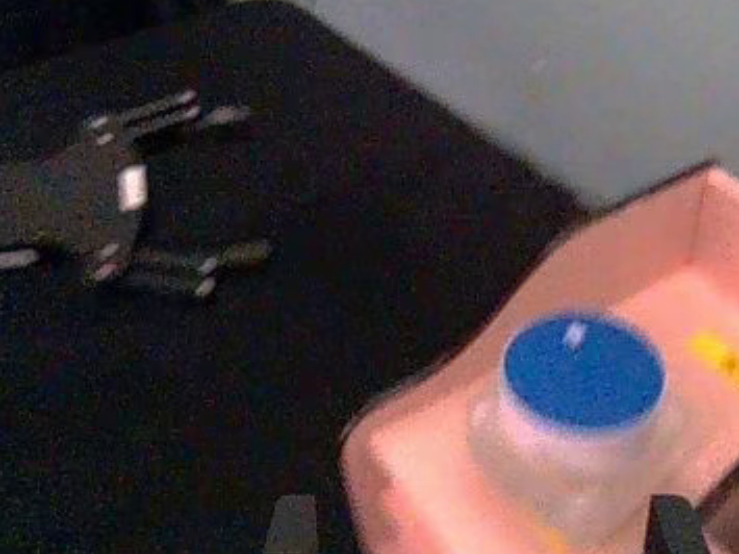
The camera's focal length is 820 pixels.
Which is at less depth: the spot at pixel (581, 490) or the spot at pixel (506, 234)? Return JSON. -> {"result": "spot at pixel (581, 490)"}
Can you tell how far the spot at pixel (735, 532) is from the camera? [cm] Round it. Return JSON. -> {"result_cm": 26}
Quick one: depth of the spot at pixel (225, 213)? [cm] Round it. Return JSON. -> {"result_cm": 58}
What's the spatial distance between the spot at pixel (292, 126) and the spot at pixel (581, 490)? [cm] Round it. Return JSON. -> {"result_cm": 45}
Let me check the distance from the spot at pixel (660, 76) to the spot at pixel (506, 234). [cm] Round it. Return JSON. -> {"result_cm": 14}
